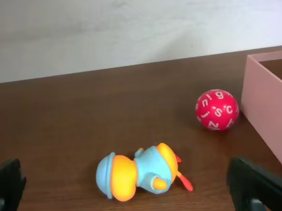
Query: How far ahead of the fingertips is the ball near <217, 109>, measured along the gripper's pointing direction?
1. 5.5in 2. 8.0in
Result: 2. 8.0in
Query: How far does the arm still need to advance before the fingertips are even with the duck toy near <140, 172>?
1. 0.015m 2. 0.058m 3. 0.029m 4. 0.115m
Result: 4. 0.115m
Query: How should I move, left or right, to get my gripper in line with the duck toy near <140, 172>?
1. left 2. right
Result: 2. right
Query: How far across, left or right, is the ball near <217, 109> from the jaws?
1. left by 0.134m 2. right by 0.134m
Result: 2. right by 0.134m
